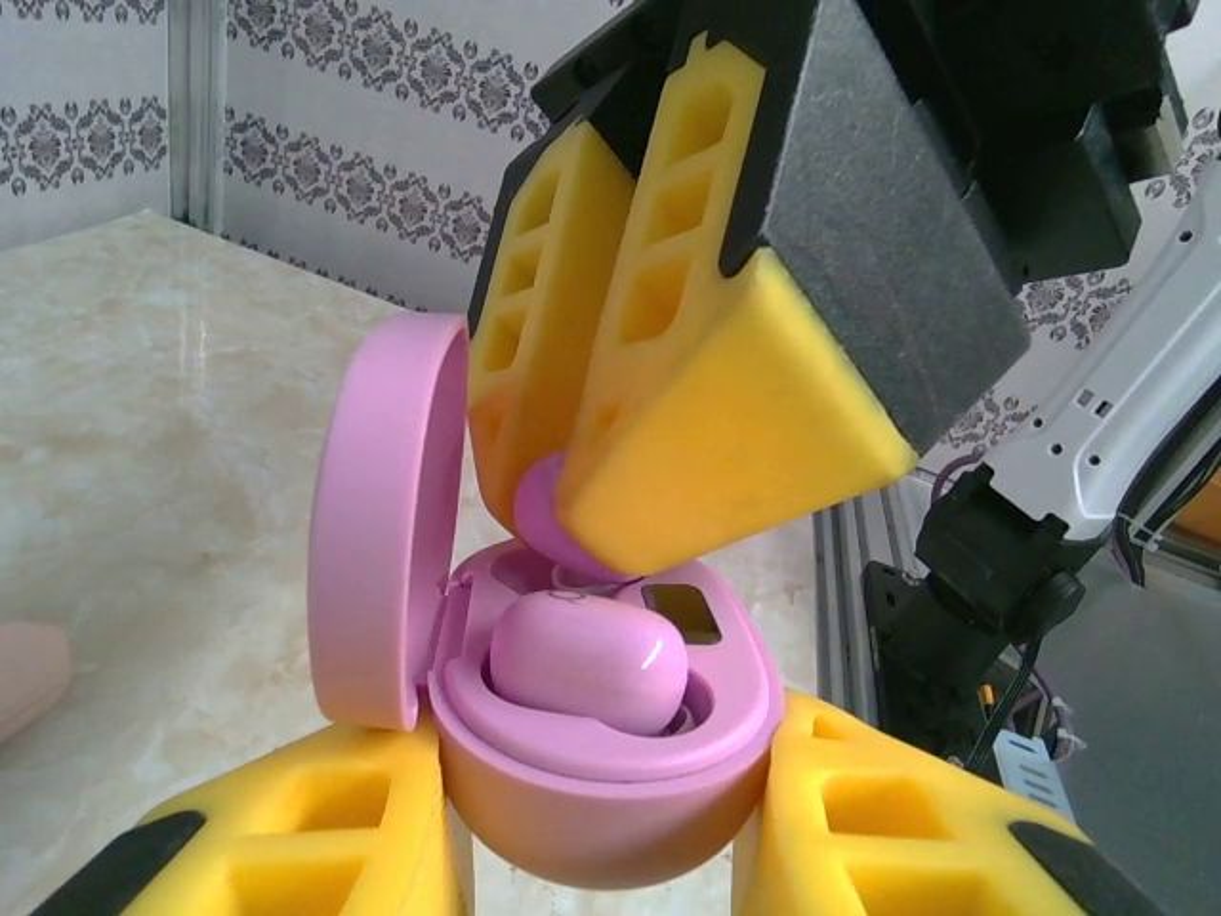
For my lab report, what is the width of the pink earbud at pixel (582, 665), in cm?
1.2 centimetres

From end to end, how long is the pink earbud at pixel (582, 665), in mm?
21 millimetres

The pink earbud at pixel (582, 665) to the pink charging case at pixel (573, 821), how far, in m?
0.014 metres

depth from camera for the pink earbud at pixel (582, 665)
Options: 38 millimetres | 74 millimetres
74 millimetres

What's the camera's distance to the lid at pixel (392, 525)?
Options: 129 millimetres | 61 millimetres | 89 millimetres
61 millimetres

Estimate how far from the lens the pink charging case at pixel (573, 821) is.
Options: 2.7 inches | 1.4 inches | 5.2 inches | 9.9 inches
2.7 inches

